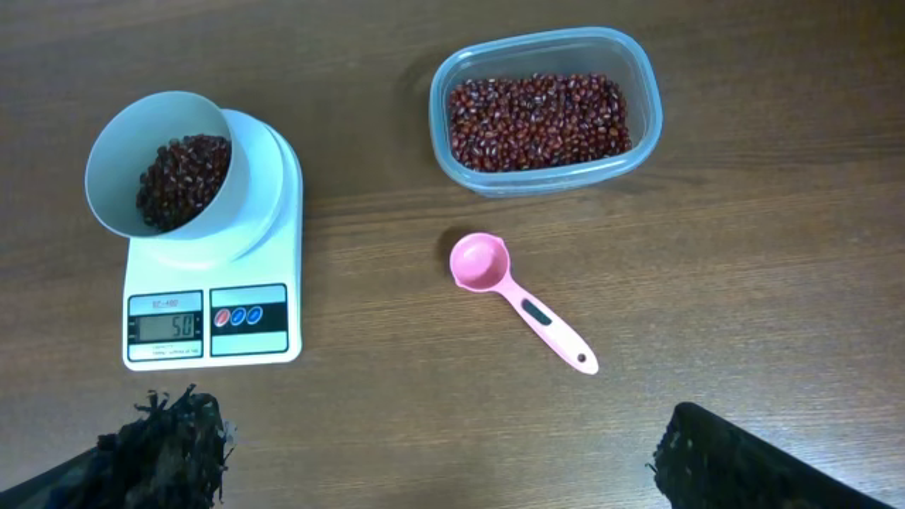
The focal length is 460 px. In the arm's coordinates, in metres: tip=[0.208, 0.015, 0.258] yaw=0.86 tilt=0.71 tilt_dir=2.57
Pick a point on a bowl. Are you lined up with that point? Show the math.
Bowl: at (586, 50)
Spot straight below the gripper: (490, 392)
Offset right in the image ~ 0.079 m
Offset up in the image ~ 0.254 m
Image right, in the arm's axes = (cos(yaw), sin(yaw)) = (cos(0.86), sin(0.86)) = (0.652, 0.758)
Image up, in the arm's axes = (-sin(yaw), cos(yaw)) = (-0.758, 0.652)
Move = offset right * image right + offset up * image up = 0.079 * (0.652, 0.758) + 0.254 * (-0.758, 0.652) = (-0.141, 0.225) m
New position = tip + move = (0.208, 0.015) + (-0.141, 0.225) = (0.067, 0.240) m
Distance to move = sqrt((-0.141)**2 + 0.225**2) = 0.266 m
Lined up (within 0.02 m)? 0.266 >= 0.02, so no
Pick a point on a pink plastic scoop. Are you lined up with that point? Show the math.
Pink plastic scoop: at (478, 259)
Spot straight below the gripper: (490, 392)
Offset right in the image ~ -0.008 m
Offset up in the image ~ 0.105 m
Image right, in the arm's axes = (cos(yaw), sin(yaw)) = (cos(0.86), sin(0.86)) = (0.652, 0.758)
Image up, in the arm's axes = (-sin(yaw), cos(yaw)) = (-0.758, 0.652)
Move = offset right * image right + offset up * image up = -0.008 * (0.652, 0.758) + 0.105 * (-0.758, 0.652) = (-0.085, 0.062) m
New position = tip + move = (0.208, 0.015) + (-0.085, 0.062) = (0.123, 0.077) m
Distance to move = sqrt((-0.085)**2 + 0.062**2) = 0.105 m
Lined up (within 0.02 m)? 0.105 >= 0.02, so no
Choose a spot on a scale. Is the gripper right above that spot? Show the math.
Scale: at (212, 291)
Spot straight below the gripper: (490, 392)
Offset right in the image ~ -0.228 m
Offset up in the image ~ 0.077 m
Image right, in the arm's axes = (cos(yaw), sin(yaw)) = (cos(0.86), sin(0.86)) = (0.652, 0.758)
Image up, in the arm's axes = (-sin(yaw), cos(yaw)) = (-0.758, 0.652)
Move = offset right * image right + offset up * image up = -0.228 * (0.652, 0.758) + 0.077 * (-0.758, 0.652) = (-0.207, -0.123) m
New position = tip + move = (0.208, 0.015) + (-0.207, -0.123) = (0.001, -0.108) m
Distance to move = sqrt((-0.207)**2 + (-0.123)**2) = 0.241 m
Lined up (within 0.02 m)? 0.241 >= 0.02, so no
